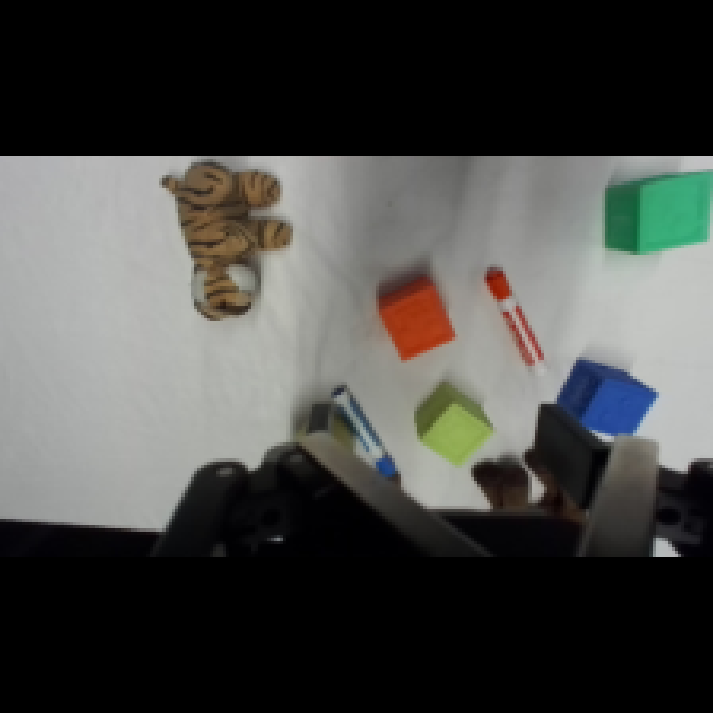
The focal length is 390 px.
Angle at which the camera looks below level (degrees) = 69
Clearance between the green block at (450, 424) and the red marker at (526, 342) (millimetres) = 66
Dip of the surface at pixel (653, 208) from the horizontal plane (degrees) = 3
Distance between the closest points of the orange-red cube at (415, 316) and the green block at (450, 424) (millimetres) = 58
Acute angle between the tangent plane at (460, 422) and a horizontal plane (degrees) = 2
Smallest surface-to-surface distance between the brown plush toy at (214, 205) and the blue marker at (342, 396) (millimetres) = 129
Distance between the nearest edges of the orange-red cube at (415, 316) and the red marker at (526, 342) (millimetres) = 54
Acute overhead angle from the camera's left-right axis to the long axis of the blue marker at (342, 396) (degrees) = 61
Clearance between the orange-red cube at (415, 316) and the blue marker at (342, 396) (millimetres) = 83
